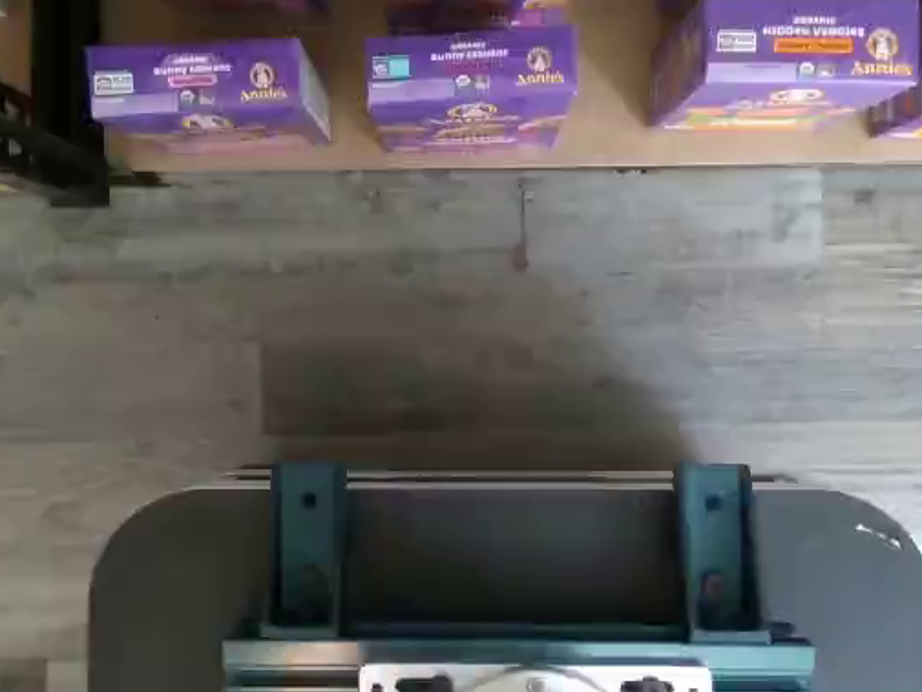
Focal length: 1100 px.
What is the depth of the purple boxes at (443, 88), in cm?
72.5
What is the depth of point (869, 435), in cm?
98.2
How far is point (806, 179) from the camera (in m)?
0.98
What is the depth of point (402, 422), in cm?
99.6
